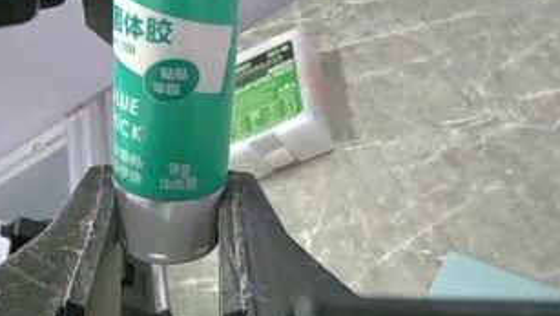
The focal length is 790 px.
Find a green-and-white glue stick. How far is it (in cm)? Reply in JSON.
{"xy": [174, 55], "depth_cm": 11.7}
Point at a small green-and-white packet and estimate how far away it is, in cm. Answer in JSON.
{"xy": [280, 101], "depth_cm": 62.5}
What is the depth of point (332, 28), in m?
0.702
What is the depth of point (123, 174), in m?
0.129
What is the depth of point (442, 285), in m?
0.506
